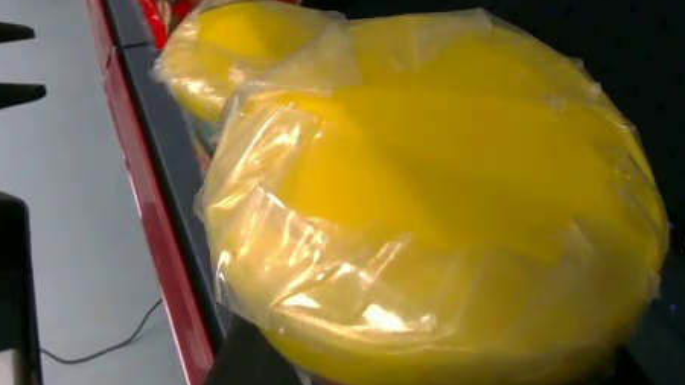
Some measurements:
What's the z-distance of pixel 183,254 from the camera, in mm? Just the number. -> 369
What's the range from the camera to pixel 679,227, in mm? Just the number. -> 320
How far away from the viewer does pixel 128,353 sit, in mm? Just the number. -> 1189
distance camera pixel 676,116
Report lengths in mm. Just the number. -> 305
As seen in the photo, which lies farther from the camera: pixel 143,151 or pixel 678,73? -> pixel 143,151
